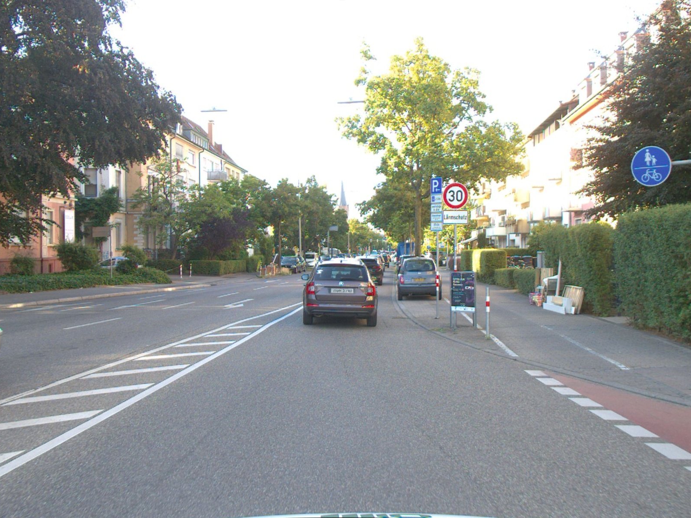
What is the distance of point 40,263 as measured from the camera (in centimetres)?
3905

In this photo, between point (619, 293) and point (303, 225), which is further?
point (303, 225)

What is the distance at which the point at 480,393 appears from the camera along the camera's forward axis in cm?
837

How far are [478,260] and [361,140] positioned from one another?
32.6 feet

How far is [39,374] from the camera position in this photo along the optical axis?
30.4ft

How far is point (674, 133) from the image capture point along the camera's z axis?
19596 millimetres

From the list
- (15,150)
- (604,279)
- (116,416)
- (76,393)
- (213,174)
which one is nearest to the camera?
(116,416)

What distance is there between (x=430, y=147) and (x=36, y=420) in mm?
22956

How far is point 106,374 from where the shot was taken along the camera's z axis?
915 centimetres

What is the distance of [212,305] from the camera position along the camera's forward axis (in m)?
22.8

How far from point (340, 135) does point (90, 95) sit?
1219cm

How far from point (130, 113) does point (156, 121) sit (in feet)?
17.5

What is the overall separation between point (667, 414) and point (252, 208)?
5207 cm

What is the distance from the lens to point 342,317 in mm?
15340

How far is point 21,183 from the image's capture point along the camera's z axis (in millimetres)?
25485

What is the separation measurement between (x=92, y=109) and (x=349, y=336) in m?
17.9

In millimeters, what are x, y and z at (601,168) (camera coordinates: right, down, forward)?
(8628, -2913, 23581)

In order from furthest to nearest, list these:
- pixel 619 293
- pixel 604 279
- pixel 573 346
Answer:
pixel 604 279
pixel 619 293
pixel 573 346

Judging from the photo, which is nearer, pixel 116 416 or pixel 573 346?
pixel 116 416

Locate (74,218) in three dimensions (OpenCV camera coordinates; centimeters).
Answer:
(-1727, -244, 4416)

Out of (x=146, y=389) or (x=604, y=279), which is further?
(x=604, y=279)

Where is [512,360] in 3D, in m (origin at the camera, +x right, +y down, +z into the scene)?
(2.70, 1.56, 11.28)

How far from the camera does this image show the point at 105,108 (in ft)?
81.0
